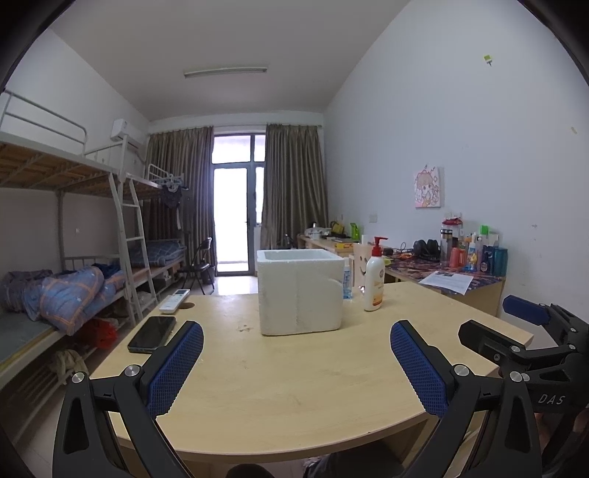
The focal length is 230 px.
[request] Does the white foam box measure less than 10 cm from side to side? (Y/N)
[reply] N
